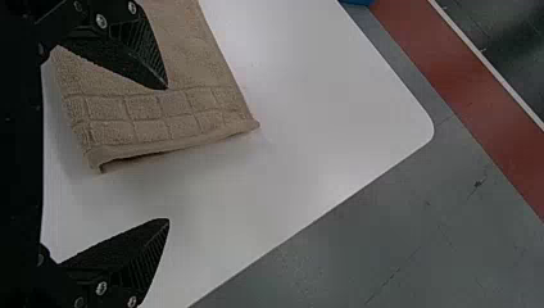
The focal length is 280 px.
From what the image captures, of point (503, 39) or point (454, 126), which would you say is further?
point (503, 39)

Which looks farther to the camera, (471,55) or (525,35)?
(525,35)

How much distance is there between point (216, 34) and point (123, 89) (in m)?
0.153

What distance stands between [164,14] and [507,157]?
231.6 cm

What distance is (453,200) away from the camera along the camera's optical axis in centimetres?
151.6

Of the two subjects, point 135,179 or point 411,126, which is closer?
point 135,179

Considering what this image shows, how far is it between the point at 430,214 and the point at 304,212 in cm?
137.6

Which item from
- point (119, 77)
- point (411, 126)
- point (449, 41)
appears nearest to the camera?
point (119, 77)

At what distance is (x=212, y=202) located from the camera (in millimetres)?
263

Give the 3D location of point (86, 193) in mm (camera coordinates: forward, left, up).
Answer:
(231, 158, -34)

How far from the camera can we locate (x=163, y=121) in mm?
256

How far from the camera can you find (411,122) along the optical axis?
1.339ft

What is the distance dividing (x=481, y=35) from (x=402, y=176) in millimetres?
2114

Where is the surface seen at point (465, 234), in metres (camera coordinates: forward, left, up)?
(1.439, -0.984, -0.424)

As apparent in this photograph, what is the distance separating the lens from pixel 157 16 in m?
0.317

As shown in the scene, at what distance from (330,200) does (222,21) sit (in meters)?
0.270

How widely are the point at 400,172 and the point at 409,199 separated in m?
0.147

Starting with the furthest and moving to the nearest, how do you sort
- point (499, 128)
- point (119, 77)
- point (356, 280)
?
point (499, 128) → point (356, 280) → point (119, 77)

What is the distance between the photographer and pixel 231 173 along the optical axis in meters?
0.281

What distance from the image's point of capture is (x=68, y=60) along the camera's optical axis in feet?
0.859

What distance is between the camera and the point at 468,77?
2169 millimetres

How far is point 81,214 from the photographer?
8.78 inches

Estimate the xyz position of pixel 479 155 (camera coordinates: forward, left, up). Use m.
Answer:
(1.771, -1.302, -0.020)
